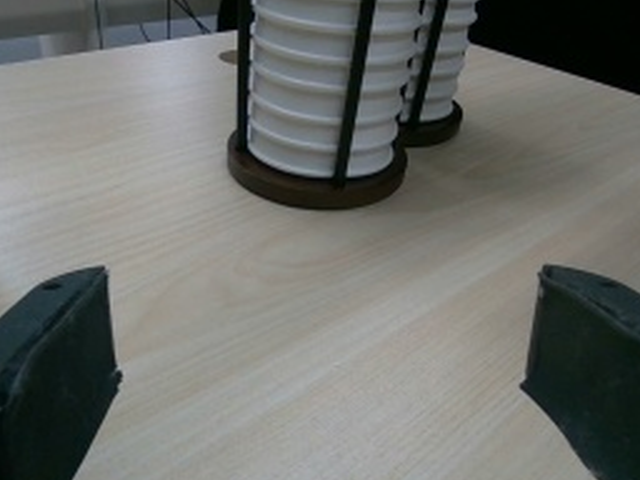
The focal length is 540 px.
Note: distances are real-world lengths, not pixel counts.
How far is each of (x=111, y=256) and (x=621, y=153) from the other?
35.5cm

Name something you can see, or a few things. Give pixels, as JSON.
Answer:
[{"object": "dark wire holder", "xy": [318, 186]}]

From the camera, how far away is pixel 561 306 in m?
0.091

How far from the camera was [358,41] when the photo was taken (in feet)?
0.811

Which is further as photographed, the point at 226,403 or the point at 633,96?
the point at 633,96

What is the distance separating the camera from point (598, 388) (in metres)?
0.083

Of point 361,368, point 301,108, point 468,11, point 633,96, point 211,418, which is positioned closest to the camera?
point 211,418

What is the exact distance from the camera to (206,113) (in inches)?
15.25

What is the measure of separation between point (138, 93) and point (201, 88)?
0.049 meters

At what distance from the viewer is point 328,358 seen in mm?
205

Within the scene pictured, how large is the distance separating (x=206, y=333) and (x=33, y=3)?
1687 millimetres

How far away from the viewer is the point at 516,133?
0.412m

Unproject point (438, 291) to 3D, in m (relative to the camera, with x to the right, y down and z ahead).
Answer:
(0.053, 0.023, 0.247)

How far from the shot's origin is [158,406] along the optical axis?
17.7 cm

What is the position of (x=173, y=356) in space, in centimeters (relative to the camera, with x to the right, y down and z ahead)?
(-5.4, 4.3, 19.7)

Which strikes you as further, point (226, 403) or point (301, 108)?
point (301, 108)

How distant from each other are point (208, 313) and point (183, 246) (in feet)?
0.162

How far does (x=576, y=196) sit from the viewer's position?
13.35 inches
